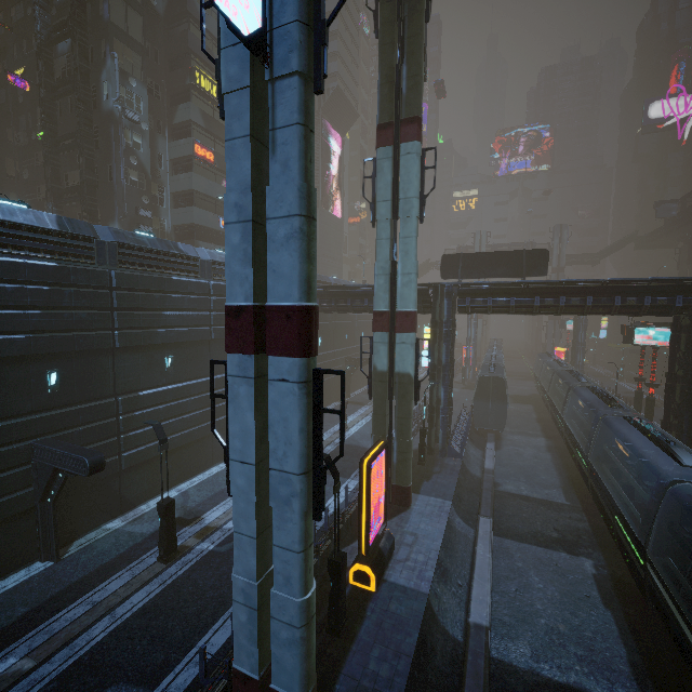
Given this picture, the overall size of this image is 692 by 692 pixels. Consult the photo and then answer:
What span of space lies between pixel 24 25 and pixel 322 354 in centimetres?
3849

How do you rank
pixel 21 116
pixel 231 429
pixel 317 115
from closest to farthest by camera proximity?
pixel 231 429 → pixel 21 116 → pixel 317 115

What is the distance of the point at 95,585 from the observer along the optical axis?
12.7 metres

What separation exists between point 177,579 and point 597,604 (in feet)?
53.0

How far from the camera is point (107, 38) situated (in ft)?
84.7

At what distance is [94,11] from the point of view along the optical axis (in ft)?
85.8

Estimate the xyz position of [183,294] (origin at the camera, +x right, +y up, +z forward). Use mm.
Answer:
(-9340, 2948, 19859)

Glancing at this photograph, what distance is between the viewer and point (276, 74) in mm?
6859

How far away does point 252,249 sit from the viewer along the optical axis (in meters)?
7.45

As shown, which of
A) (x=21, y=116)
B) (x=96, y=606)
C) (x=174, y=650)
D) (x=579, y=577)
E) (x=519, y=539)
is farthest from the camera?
(x=21, y=116)

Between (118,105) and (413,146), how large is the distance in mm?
24289

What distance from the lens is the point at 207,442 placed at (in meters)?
22.1

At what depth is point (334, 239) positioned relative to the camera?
203ft

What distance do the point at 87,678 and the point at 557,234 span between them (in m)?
79.1

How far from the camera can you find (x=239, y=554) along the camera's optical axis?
27.5 ft

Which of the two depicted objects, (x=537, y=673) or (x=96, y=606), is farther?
(x=96, y=606)

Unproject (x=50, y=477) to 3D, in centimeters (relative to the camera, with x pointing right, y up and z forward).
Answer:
(-1119, -497, 1309)

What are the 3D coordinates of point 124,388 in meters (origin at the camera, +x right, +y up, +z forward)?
(-10.86, -2.10, 17.00)

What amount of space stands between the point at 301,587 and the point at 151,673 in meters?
6.06

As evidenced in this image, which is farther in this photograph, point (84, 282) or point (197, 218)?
point (197, 218)

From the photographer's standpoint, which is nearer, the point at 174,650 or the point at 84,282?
the point at 174,650

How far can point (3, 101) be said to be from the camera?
3219 cm

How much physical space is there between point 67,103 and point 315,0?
3360cm
